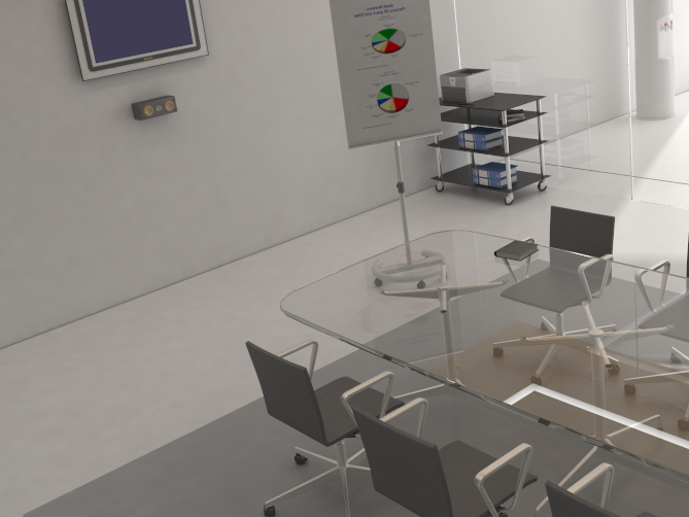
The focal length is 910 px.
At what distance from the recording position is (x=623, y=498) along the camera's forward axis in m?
3.91

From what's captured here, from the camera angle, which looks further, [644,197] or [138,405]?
[644,197]

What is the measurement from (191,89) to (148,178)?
750mm

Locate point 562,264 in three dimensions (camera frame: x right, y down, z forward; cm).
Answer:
(109, 3, 455)

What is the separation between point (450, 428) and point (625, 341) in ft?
4.00

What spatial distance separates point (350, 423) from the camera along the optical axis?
3960mm

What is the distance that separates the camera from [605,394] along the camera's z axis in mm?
3327

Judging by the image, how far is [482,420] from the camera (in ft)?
15.2

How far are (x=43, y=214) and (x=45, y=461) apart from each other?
6.87 ft

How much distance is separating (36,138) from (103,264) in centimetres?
104

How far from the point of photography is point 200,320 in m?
6.37

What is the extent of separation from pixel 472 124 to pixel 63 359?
390cm

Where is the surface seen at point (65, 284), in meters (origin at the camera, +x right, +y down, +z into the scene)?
(-1.98, 0.18, 6.57)

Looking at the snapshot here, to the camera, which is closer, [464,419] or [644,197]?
[464,419]

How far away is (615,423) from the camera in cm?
314

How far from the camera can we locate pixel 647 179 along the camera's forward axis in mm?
7395

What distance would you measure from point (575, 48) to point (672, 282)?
387cm

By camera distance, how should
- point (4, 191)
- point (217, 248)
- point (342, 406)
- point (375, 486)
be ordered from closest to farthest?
point (375, 486), point (342, 406), point (4, 191), point (217, 248)

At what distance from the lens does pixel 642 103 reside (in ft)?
23.6

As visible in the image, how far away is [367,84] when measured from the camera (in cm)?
602

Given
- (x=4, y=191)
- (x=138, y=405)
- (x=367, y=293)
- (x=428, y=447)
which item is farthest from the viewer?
(x=4, y=191)

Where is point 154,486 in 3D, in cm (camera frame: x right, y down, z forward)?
(-91, 110, 450)

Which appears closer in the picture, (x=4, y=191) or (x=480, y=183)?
(x=4, y=191)
